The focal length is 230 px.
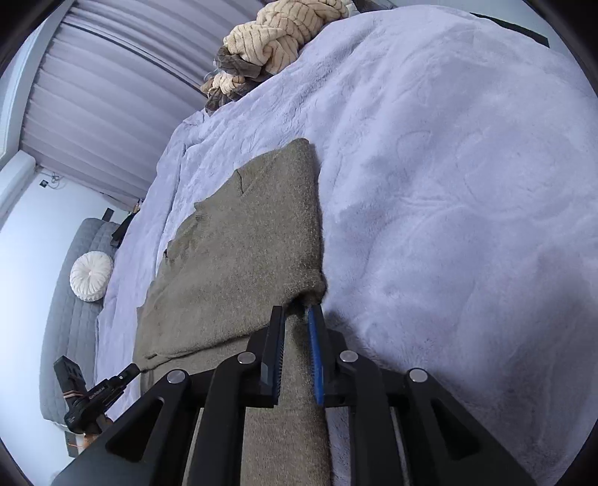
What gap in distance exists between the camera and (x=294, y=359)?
0.410 ft

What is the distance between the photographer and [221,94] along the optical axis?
1.981ft

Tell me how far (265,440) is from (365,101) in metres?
0.259

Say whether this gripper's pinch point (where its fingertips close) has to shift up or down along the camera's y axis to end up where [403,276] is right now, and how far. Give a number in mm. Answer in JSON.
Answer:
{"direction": "up", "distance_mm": 26}

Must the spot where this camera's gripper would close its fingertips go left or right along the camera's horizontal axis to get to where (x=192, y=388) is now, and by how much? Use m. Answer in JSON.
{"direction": "left", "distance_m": 0.038}

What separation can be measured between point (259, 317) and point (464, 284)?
5.06 inches

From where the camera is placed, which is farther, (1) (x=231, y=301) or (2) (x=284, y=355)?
(1) (x=231, y=301)

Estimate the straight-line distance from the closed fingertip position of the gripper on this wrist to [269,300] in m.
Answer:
0.031

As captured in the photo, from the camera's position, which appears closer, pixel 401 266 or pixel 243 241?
pixel 401 266

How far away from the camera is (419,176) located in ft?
0.340

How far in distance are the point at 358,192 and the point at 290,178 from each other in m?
0.072

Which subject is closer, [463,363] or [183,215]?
[463,363]

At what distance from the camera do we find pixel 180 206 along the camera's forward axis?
16.18 inches

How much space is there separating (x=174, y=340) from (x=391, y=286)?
10.12 inches

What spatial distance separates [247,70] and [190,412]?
568mm

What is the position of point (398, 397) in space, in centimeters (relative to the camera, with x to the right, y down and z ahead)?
(3.7, 5.0, 6.3)

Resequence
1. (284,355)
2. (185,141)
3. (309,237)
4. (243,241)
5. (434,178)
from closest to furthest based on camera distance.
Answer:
1. (434,178)
2. (284,355)
3. (309,237)
4. (243,241)
5. (185,141)

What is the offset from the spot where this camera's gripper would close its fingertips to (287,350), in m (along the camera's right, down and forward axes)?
(-0.005, 0.021, 0.000)

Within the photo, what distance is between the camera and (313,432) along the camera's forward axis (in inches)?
3.80

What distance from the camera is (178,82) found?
1.150 meters

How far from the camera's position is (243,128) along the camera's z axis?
31.0 centimetres

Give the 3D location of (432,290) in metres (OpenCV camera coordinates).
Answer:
(0.061, 0.016, 0.087)

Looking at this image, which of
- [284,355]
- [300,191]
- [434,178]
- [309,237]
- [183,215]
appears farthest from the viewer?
[183,215]

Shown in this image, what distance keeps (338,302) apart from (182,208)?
1.267 ft

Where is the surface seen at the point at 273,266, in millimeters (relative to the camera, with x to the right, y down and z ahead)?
(-14, 9, 164)

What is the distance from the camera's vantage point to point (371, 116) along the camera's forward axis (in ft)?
0.457

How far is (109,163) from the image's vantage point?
57.68 inches
